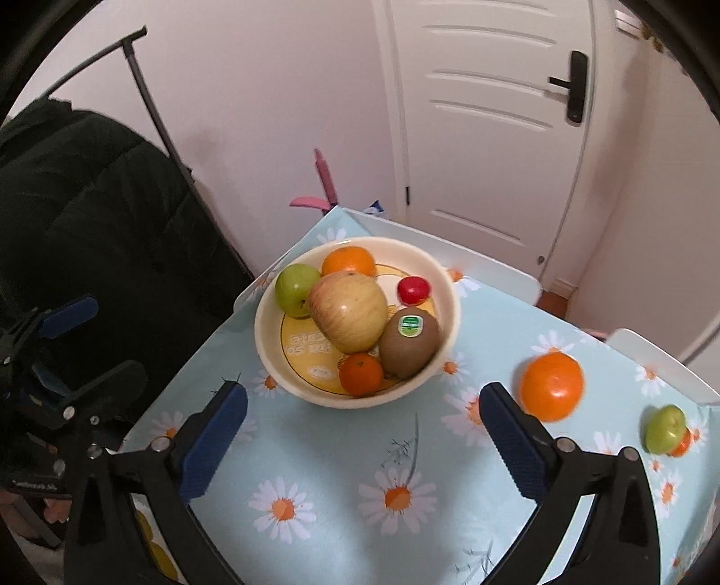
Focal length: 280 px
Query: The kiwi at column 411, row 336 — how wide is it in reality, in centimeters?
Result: Roughly 4.6 centimeters.
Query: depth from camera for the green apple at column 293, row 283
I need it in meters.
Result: Roughly 0.264 meters.
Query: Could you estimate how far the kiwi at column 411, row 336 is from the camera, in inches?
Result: Roughly 8.7 inches.
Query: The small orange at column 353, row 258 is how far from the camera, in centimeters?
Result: Roughly 27.9 centimeters.
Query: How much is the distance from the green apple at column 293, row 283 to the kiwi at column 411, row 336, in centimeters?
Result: Roughly 12.3 centimeters.
